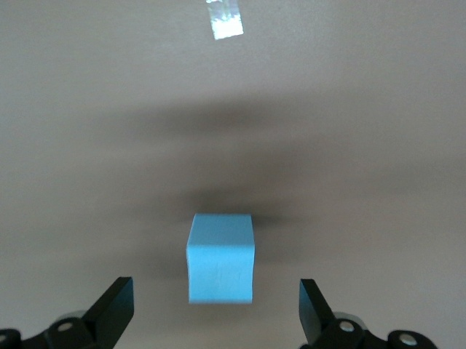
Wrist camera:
**Question:** The blue block near column 220, row 258: how far in front of the fingers, along the direction the hand points, in inches? Roughly is fine.
**Answer:** 3 in.

